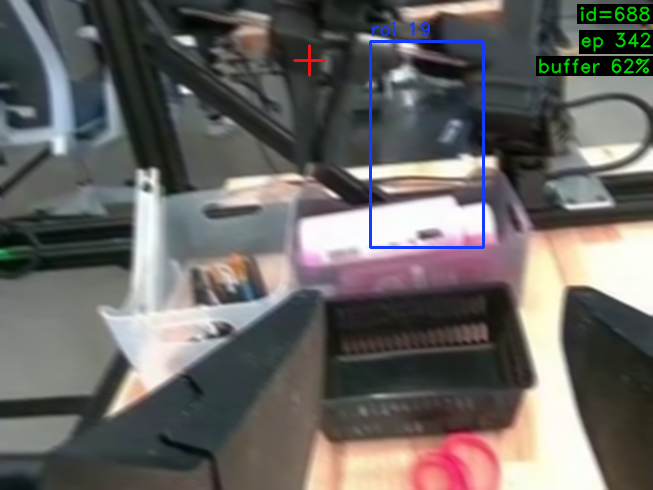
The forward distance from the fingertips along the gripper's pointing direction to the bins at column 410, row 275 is 38 centimetres.
